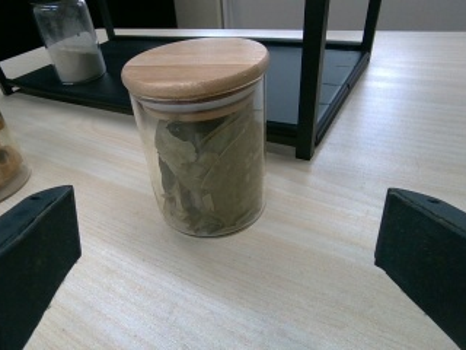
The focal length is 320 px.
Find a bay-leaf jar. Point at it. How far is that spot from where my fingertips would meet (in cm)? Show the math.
Where the fingertips would meet: pixel (221, 194), depth ≈ 11.2 cm
Bay-leaf jar: pixel (201, 137), depth ≈ 13.9 cm
Forward = object depth - fingertip depth = 13.9 - 11.2 = 2.7 cm
Right of the fingertips ≈ -0.7 cm
Down from the fingertips ≈ -2.3 cm
Distance = sqrt(forward^2 + right^2 + down^2) = sqrt(2.7^2 + (-0.7)^2 + (-2.3)^2) = 3.6 cm
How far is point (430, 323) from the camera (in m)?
0.12
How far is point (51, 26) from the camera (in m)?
0.33
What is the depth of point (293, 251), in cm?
16.1
